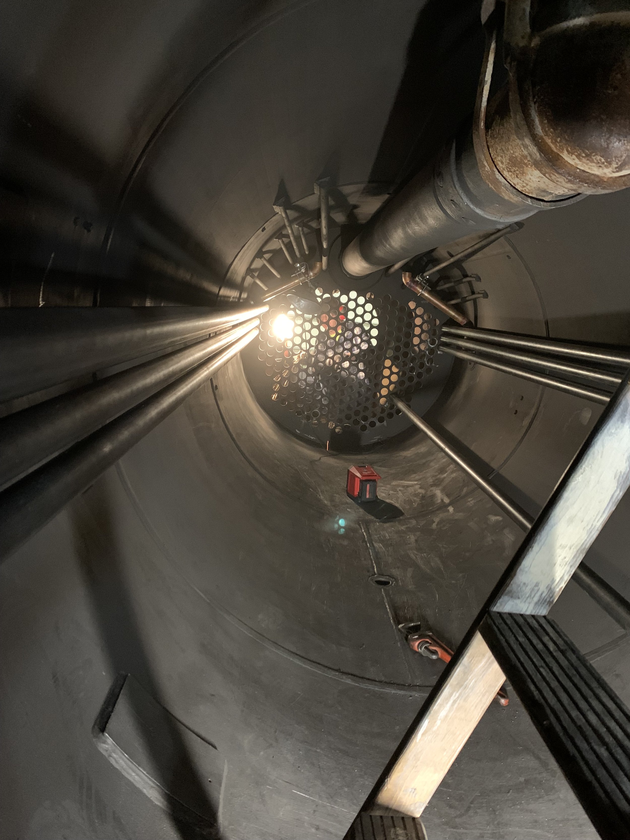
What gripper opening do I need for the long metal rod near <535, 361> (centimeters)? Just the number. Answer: 5
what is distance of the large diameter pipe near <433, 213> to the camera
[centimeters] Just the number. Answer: 239
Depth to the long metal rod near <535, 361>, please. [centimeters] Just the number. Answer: 267
